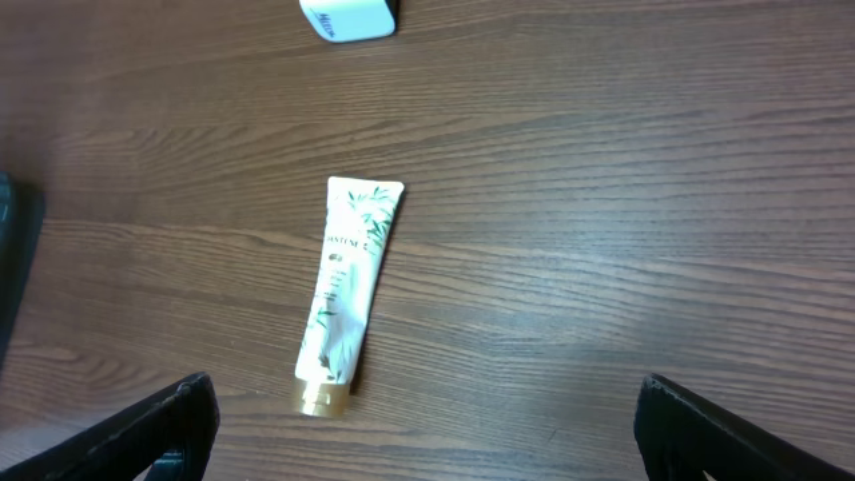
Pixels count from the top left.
Is the closest approach of the TCP's axis to the white tube near (x=361, y=199) within 4 centimeters? -> no
How much reach is still needed along the approach axis to get level with the white tube near (x=361, y=199)? -> 30.6 centimeters
